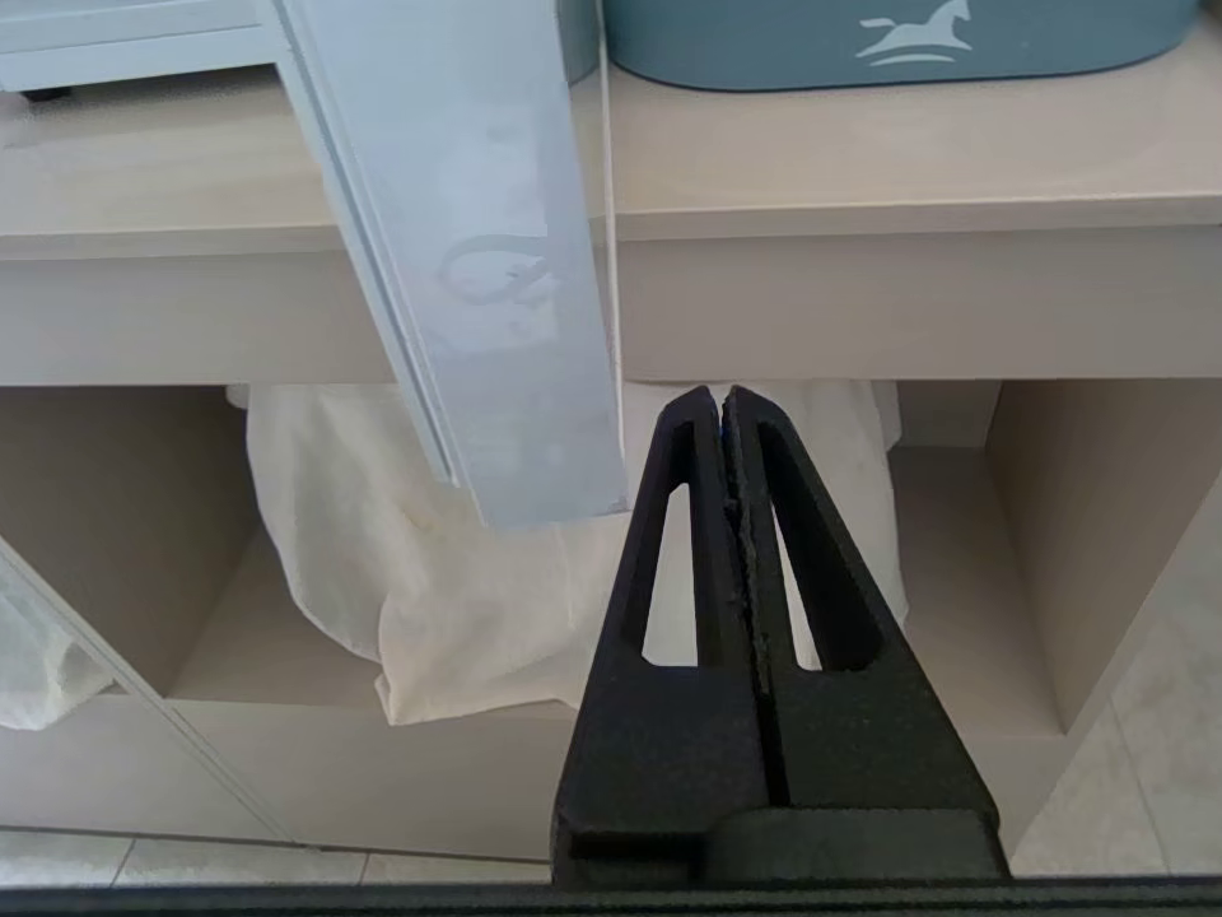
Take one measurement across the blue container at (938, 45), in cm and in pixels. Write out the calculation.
True size ≈ 30.1 cm
Endpoints: (609, 45), (1176, 45)
Apparent size = 1176 − 609 = 567 px
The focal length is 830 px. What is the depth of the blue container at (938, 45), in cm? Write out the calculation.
Distance from the camera = focal length × true size / apparent size = 830 × 30.1 / 567 = 44.1 cm
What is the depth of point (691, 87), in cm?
44.3
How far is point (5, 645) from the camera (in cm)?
79.9
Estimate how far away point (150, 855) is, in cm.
107.8
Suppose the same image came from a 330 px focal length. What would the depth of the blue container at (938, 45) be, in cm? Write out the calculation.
Distance from the camera = focal length × true size / apparent size = 330 × 30.1 / 567 = 17.5 cm
